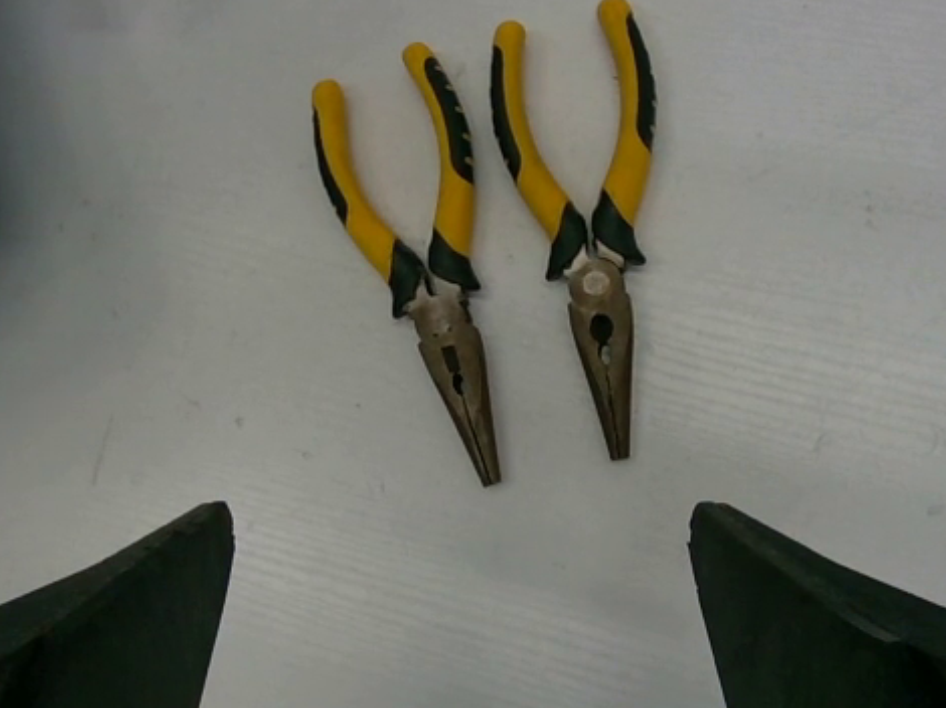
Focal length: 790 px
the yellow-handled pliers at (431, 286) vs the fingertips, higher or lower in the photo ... Higher.
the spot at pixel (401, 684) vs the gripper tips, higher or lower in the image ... Lower.
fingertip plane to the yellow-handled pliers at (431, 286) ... 14cm.
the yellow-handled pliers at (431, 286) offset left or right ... 1cm to the left.
